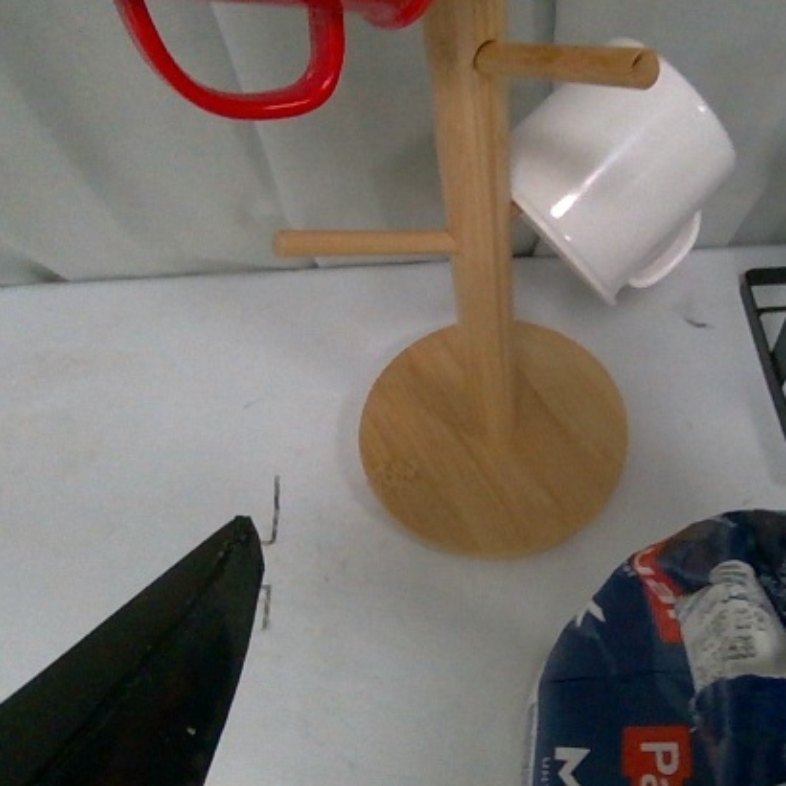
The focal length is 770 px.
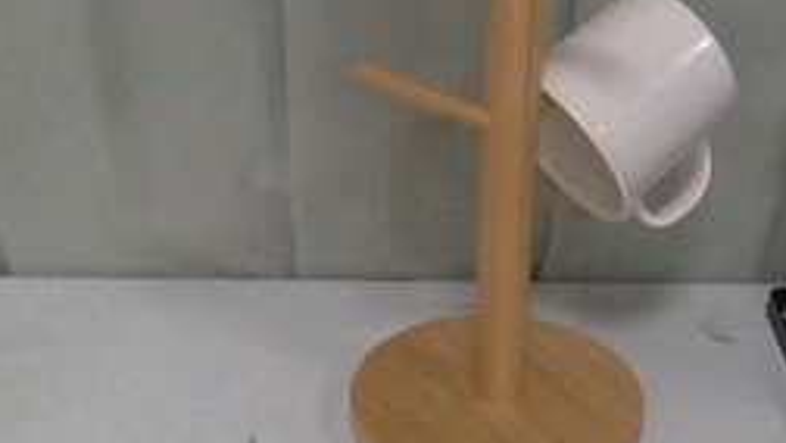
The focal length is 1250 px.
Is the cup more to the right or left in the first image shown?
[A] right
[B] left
[A]
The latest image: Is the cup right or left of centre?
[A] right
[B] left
[A]
